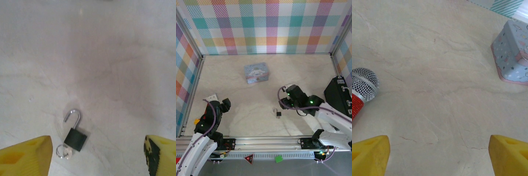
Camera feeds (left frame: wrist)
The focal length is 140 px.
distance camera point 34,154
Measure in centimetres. 7.6 centimetres
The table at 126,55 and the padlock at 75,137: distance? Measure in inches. 7.1 inches
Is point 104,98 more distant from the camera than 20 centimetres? yes
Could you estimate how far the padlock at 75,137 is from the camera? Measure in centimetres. 24.2 centimetres
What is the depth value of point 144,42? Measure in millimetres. 281 millimetres
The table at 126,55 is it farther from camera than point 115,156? yes
